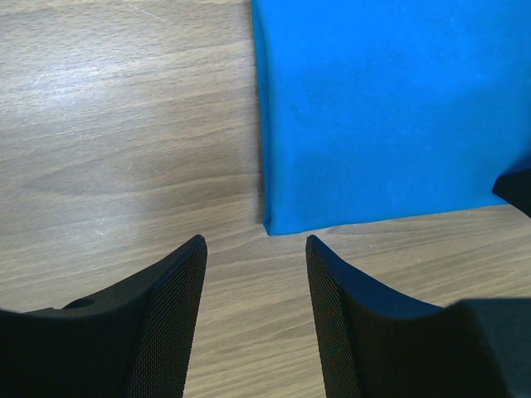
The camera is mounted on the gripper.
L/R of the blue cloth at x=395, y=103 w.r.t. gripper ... right
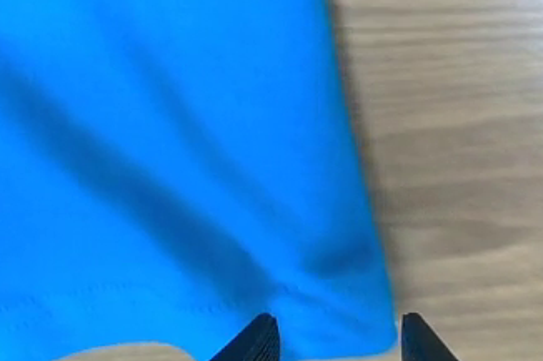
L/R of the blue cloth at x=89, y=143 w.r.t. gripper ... left
